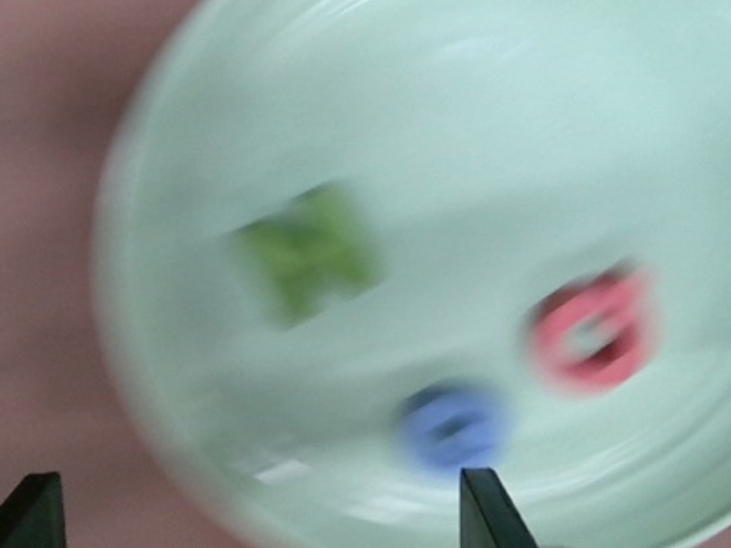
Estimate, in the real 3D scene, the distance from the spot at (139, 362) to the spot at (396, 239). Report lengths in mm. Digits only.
77
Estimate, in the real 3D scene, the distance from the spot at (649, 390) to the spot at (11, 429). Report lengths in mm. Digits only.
199
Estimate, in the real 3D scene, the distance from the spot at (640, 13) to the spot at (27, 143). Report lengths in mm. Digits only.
163
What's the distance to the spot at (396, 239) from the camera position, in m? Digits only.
0.190
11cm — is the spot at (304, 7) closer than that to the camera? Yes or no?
No.
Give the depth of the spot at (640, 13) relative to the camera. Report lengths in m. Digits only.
0.169
